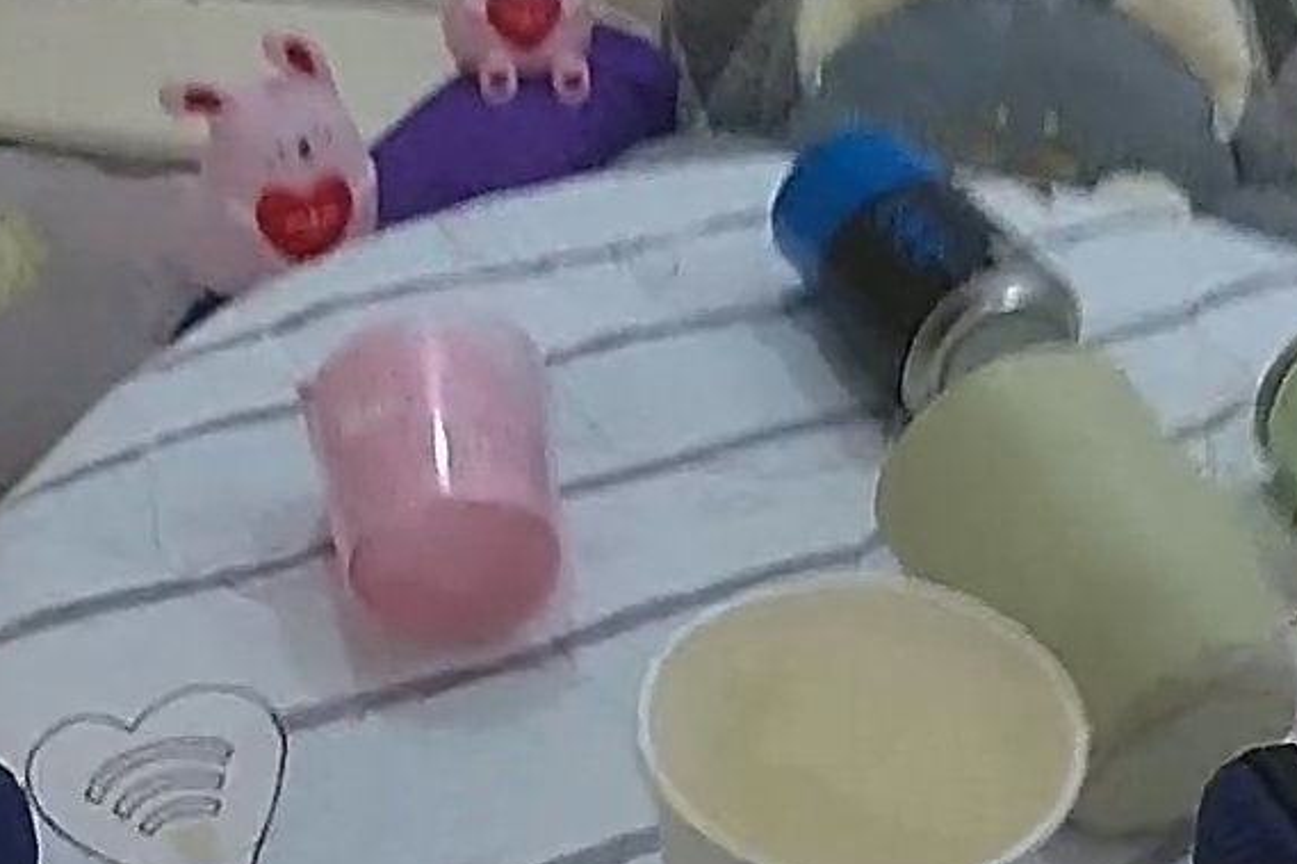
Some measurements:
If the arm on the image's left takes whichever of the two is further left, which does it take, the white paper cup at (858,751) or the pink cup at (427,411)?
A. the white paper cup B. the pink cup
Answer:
B.
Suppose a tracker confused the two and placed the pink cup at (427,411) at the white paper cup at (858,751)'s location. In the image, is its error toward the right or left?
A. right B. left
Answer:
A.
